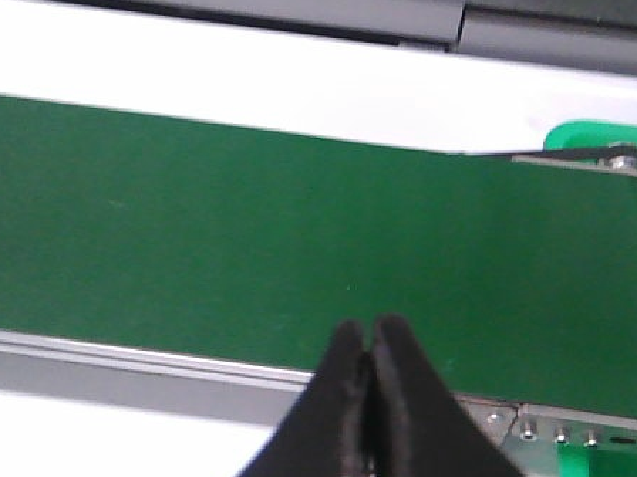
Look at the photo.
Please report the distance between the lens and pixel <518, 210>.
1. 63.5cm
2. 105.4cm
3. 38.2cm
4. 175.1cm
3
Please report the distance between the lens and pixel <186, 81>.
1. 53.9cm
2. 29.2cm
1
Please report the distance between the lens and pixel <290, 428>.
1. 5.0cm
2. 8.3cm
2
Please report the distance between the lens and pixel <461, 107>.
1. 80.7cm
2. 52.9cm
2
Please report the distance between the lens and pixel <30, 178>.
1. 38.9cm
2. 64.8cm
1
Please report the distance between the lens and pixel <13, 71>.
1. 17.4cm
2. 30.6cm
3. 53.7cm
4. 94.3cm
3
